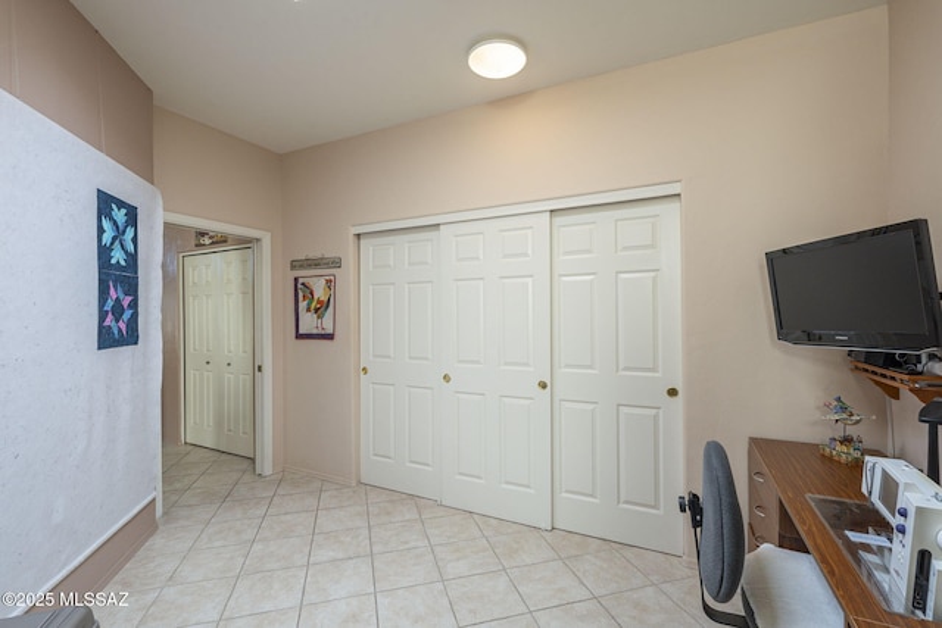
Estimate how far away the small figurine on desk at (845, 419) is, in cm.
179.7
